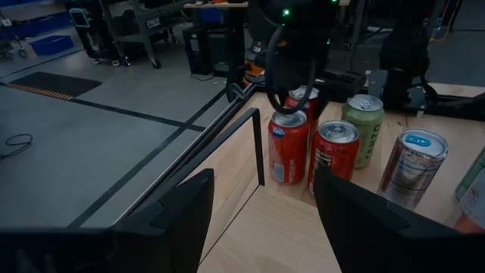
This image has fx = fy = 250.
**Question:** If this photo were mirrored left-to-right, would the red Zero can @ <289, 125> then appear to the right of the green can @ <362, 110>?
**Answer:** yes

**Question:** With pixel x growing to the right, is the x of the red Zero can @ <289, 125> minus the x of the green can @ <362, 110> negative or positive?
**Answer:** negative

